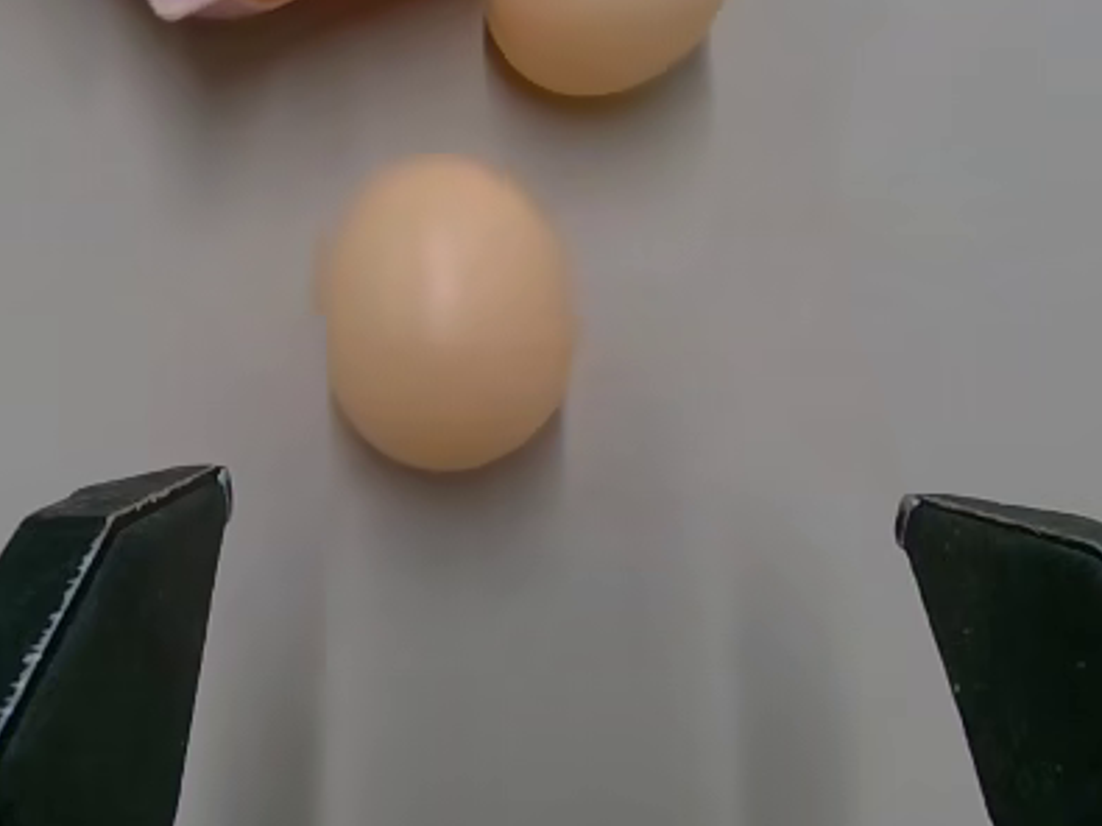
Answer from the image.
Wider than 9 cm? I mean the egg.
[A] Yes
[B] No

B

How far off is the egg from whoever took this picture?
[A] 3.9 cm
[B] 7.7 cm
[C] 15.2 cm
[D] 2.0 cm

C

